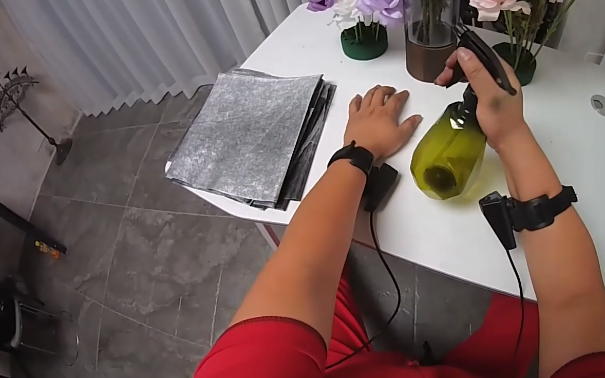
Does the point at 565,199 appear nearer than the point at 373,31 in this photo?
Yes

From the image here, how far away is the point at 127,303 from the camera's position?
1432mm

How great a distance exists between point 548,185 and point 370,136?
26.8 centimetres

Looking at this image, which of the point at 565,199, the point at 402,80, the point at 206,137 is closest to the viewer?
the point at 565,199

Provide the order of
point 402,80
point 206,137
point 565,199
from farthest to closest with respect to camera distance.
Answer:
point 206,137
point 402,80
point 565,199

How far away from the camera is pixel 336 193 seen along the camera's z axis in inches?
14.38

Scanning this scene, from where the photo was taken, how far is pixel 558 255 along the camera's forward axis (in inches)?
9.83

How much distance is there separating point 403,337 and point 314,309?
86.8 centimetres

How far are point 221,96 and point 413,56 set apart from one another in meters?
0.406

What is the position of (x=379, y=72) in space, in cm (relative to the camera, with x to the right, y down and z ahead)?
(14.7, -22.8, 57.6)

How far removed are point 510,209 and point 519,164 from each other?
61 mm

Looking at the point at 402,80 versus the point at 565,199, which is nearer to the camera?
the point at 565,199

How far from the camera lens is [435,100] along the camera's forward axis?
0.517m

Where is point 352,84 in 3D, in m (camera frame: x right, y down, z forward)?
(0.093, -0.203, 0.584)

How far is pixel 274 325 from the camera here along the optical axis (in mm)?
252

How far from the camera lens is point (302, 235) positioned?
32.2cm

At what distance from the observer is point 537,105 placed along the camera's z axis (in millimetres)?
430

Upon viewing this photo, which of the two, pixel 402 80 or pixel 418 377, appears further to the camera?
pixel 402 80

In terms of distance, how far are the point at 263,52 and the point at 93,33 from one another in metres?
1.580

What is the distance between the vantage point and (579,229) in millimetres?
242

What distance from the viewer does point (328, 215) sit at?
344 millimetres

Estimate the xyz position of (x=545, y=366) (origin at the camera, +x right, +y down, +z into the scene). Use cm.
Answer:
(24.7, 20.9, 22.8)

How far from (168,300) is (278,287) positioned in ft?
4.353
